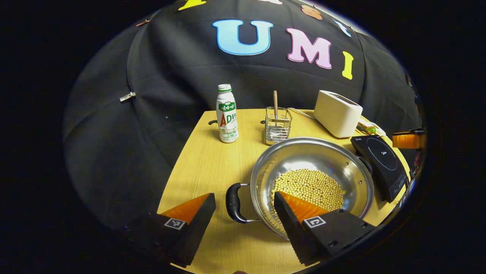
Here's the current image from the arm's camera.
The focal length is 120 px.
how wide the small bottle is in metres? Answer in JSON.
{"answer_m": 0.058}
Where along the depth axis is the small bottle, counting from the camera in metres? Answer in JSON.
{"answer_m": 0.314}
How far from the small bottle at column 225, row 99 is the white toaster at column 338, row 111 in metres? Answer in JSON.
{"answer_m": 0.424}
